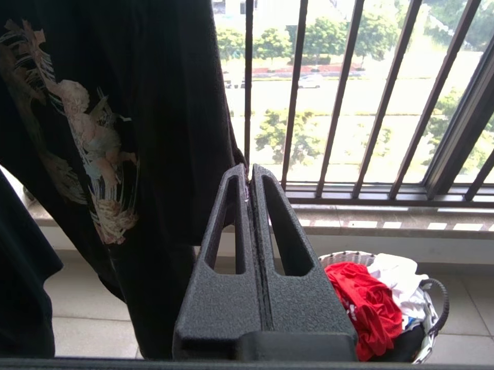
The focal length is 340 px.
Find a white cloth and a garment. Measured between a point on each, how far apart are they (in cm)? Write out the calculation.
White cloth: at (392, 269), depth ~ 90.3 cm
Garment: at (363, 293), depth ~ 80.4 cm
Difference in the image plane ~ 13.0 cm
Depth difference = 90.3 - 80.4 = 9.9 cm
Straight-line distance = sqrt(difference in the image plane**2 + depth difference**2) = sqrt(13.0**2 + 9.9**2) = 16.3 cm
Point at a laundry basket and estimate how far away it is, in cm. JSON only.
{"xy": [434, 322], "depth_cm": 80.7}
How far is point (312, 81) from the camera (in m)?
0.913
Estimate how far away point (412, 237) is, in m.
1.120
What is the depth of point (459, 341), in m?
1.091
